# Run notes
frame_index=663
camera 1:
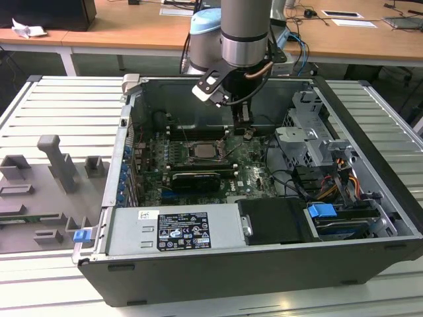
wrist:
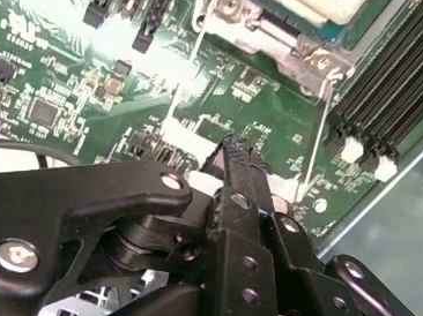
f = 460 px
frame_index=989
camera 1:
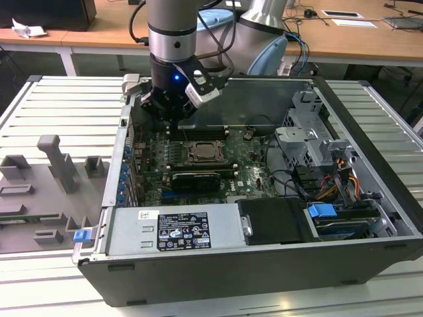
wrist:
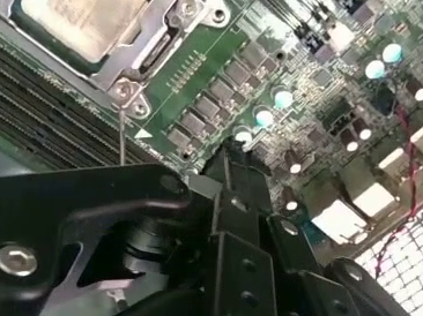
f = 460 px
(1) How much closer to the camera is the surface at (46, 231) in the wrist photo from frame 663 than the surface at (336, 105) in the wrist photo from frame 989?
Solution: 14.3 centimeters
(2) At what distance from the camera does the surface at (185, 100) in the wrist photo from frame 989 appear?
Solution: 21.6 centimeters
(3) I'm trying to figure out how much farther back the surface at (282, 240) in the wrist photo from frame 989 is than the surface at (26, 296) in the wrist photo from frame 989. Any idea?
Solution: 5.1 centimeters
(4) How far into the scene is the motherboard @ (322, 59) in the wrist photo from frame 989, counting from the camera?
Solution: 19.0 centimeters
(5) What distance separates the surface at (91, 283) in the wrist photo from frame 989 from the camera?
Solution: 9.9 centimeters
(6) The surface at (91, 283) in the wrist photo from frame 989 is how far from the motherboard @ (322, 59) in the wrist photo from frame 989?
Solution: 13.3 centimeters
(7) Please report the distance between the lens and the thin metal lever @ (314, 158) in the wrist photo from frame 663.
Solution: 23.0 centimeters
